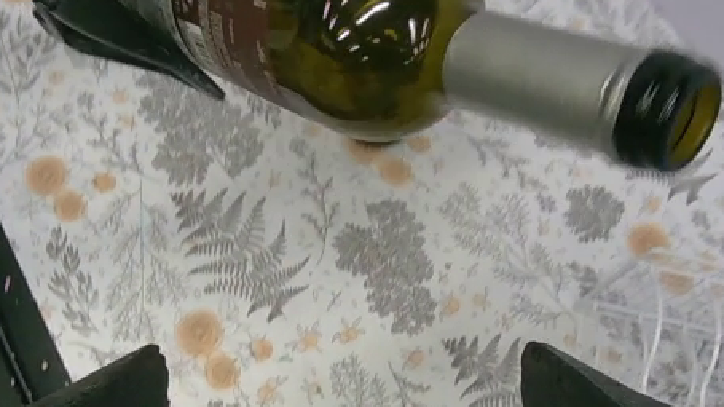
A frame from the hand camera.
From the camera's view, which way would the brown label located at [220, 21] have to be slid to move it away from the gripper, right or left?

left

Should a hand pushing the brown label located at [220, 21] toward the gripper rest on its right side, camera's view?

no

